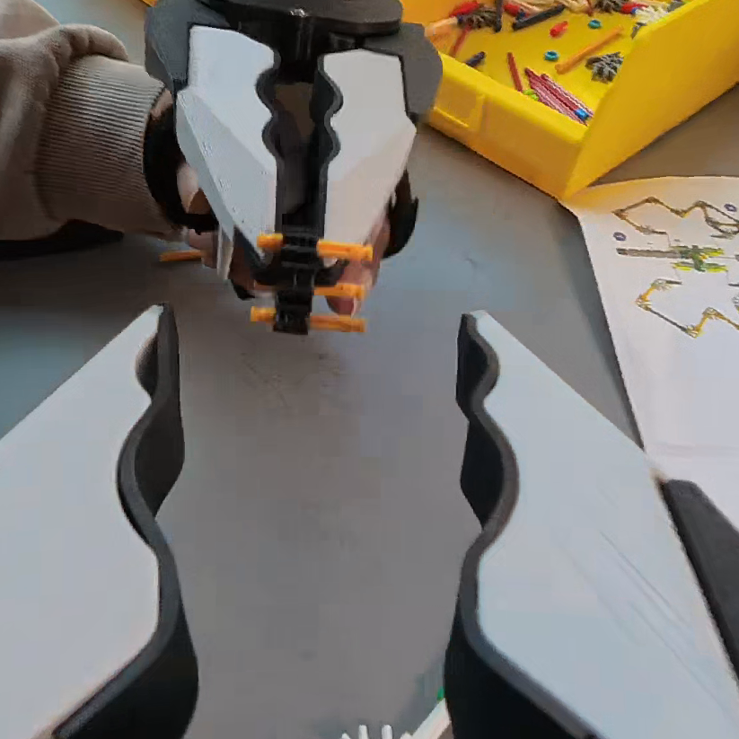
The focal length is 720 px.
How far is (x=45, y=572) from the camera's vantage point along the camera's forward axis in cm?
7.6

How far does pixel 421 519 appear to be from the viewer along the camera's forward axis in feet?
0.928

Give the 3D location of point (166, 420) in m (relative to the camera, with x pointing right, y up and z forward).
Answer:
(-0.030, -0.008, 0.104)

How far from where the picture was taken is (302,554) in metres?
0.268

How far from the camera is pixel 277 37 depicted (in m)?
0.234

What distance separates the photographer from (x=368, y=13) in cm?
24.1

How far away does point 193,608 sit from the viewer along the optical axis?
0.251m

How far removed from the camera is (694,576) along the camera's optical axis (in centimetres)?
8.1

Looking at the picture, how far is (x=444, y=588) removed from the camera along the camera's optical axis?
0.264m

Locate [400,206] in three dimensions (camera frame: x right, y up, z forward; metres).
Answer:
(0.008, 0.051, 0.235)

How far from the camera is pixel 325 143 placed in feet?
0.623
